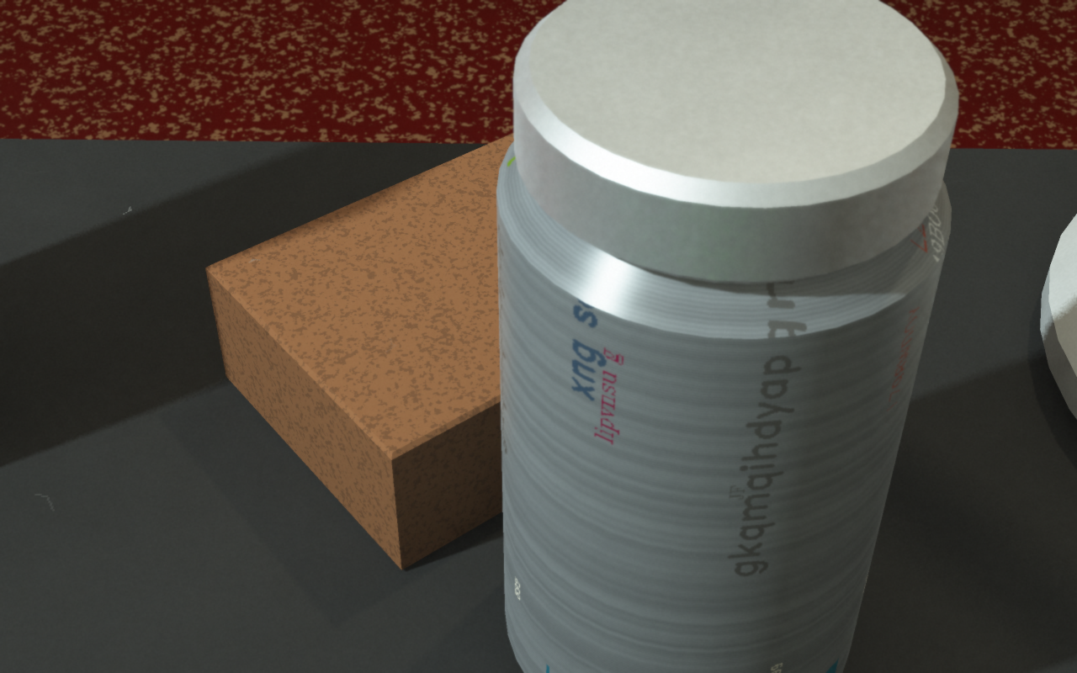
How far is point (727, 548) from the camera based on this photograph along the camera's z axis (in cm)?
20.4

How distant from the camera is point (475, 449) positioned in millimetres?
270

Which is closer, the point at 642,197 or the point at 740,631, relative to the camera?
the point at 642,197

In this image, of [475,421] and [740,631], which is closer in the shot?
[740,631]

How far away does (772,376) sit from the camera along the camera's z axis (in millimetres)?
183

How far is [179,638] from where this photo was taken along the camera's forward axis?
0.869ft

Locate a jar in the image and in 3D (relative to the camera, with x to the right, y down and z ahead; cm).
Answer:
(711, 324), at (2.1, -0.1, 17.8)

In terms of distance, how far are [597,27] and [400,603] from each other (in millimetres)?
123

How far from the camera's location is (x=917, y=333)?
196 millimetres

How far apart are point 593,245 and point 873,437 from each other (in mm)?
51

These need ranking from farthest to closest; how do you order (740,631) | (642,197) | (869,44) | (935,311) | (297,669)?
(935,311) > (297,669) > (740,631) > (869,44) > (642,197)

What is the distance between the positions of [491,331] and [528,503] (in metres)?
0.065

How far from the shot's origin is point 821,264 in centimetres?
17.5

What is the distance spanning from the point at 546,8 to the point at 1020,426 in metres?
1.909

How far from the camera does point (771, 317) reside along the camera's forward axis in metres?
0.178

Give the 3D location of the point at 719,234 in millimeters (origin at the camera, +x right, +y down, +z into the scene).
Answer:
(21, -12, 171)

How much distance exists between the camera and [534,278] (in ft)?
0.621

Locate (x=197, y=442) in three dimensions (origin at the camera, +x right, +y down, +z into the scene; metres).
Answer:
(-0.070, 0.022, 0.301)
